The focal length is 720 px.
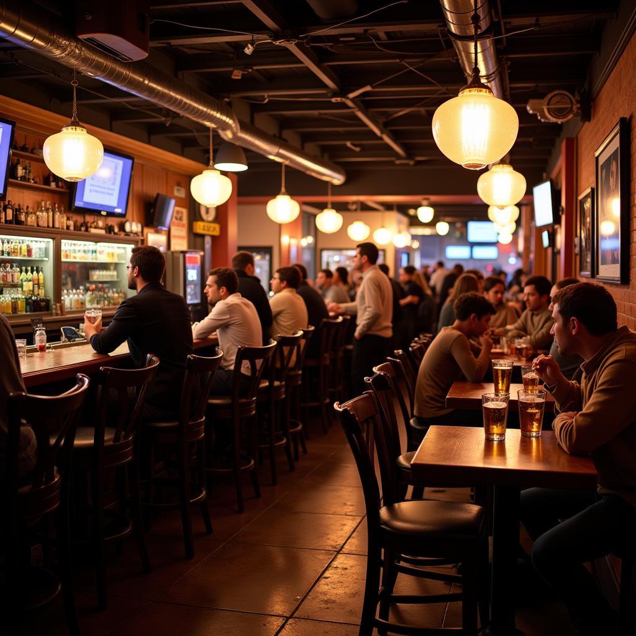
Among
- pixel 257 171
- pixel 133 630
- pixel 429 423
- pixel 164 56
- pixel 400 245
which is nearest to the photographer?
pixel 133 630

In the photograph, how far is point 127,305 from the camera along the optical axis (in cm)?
397

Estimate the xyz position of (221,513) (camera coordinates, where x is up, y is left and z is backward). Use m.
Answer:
(-1.20, 0.59, -4.41)

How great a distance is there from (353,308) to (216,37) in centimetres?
486

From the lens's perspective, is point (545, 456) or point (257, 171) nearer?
point (545, 456)

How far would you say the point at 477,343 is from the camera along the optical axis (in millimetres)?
5480

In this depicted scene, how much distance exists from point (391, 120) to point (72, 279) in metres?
4.42

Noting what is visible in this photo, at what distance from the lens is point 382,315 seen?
7.29m

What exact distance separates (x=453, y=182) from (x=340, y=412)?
10.4m

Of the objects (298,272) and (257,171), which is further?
(257,171)

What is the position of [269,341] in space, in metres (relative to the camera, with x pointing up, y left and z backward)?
(-0.20, 0.40, -5.97)

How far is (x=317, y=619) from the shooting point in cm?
300

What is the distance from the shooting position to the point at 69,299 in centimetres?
769

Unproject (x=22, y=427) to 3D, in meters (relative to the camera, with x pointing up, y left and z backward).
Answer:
(-0.40, 1.09, -2.64)

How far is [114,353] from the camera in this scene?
4281 millimetres

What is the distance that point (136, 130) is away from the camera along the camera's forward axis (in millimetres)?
8938

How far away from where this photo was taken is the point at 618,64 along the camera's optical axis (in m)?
4.73

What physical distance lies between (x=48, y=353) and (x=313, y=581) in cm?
209

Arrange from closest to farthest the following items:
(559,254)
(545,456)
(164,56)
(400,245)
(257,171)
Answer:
(545,456) < (164,56) < (559,254) < (257,171) < (400,245)

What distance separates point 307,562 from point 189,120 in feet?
21.1

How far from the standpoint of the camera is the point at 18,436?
2.43 m

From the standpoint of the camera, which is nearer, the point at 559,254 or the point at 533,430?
the point at 533,430

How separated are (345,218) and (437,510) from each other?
15.8 m
